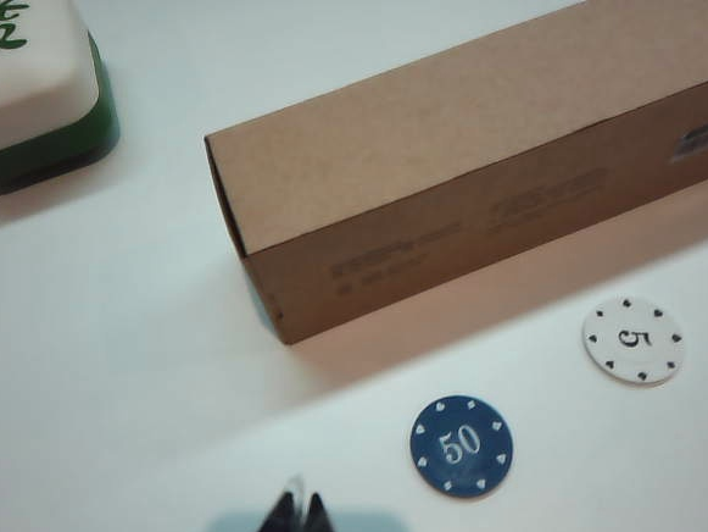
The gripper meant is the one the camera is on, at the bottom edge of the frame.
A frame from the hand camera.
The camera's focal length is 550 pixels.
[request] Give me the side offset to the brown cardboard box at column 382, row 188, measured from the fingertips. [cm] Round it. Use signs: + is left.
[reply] -2
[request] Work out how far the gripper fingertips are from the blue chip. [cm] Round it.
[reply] 13
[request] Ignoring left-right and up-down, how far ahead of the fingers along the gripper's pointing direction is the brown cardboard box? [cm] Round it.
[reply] 12
